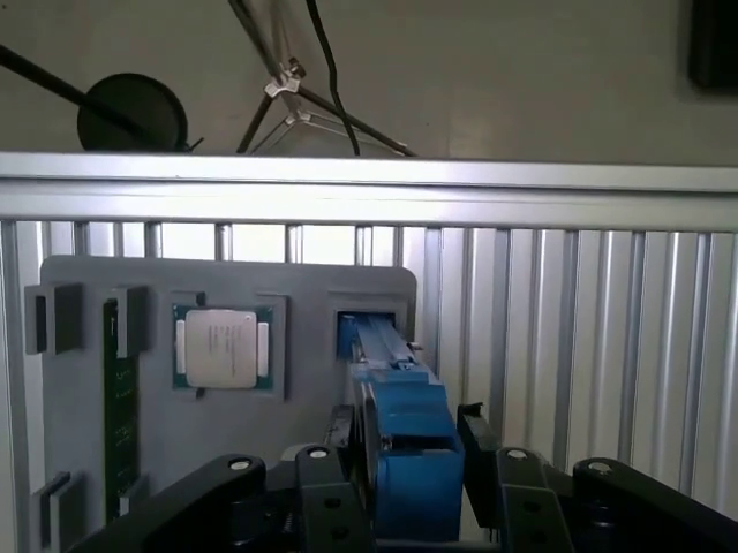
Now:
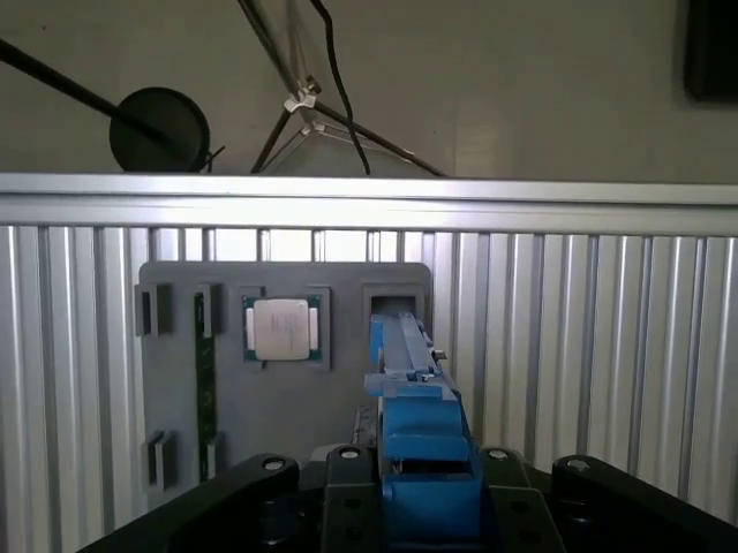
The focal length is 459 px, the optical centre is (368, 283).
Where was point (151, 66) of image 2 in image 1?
[124, 50]
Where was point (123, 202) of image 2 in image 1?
[41, 188]
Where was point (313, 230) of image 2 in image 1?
[286, 226]
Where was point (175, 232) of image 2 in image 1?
[110, 227]
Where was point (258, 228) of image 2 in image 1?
[216, 223]
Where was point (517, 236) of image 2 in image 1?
[536, 233]
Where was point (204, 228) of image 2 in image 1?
[147, 222]
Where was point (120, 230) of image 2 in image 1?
[37, 225]
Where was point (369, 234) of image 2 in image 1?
[353, 230]
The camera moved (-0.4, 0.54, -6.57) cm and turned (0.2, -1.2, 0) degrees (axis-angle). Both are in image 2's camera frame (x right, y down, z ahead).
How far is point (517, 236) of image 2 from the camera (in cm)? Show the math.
Same point in image 1: (536, 233)
Lens distortion: small
With the camera's turn undone = (536, 233) rotated by (-0.2, 1.2, 0) degrees = (547, 234)
Shift in x = 547 - 517 = 30 px
Pixels from centre = 547 - 368 = 179 px
Depth = (focal length × move right - pixels from centre × move ahead) / shift = (459 × (-0.4) - 179 × (-6.57)) / 30 = (-183.6 - (-1176.03)) / 30 = 992.43 / 30 = 33.1 cm
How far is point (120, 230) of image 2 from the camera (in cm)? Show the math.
Same point in image 1: (37, 225)
Lens distortion: small
With the camera's turn undone = (37, 225) rotated by (-0.2, 1.2, 0) degrees = (52, 227)
Shift in x = 52 - 120 = -68 px
Pixels from centre = 52 - 368 = -316 px
Depth = (focal length × move right - pixels from centre × move ahead) / shift = (459 × (-0.4) - (-316) × (-6.57)) / (-68) = (-183.6 - 2076.12) / (-68) = -2259.72 / (-68) = 33.2 cm
